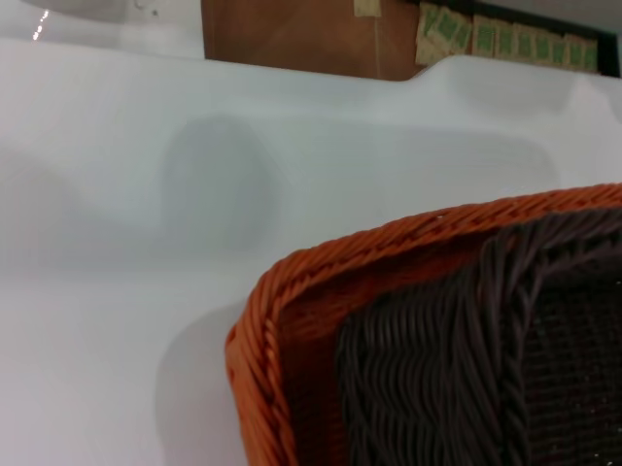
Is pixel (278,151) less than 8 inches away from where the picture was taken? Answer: No
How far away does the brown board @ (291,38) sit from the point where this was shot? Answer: 47.1 inches
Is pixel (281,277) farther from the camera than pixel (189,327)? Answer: No
